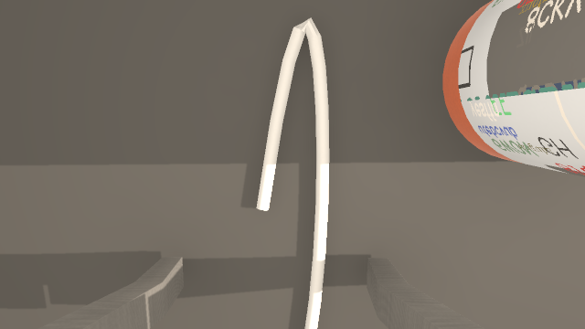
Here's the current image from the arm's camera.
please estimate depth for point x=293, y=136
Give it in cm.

About 14.3 cm

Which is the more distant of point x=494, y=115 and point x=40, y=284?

Point x=40, y=284

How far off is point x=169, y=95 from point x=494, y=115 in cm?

About 11.3 cm

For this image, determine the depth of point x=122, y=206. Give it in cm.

About 15.0 cm

